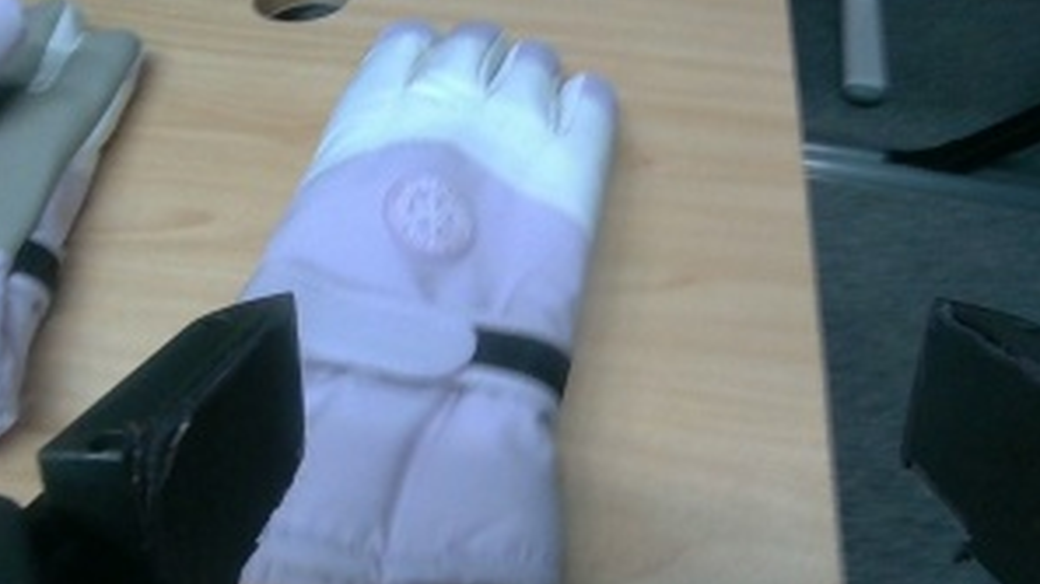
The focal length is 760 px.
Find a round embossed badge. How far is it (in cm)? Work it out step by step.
Location: (428, 211)
Edges: (386, 216), (470, 216)
Size in pixels = 470 - 386 = 84 px
Physical size ≈ 2.7 cm
Distance = focal length * physical size / size in pixels = 760 * 2.7 / 84 = 24.4 cm
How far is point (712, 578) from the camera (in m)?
0.20
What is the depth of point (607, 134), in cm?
28.5
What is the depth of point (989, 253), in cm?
113.0
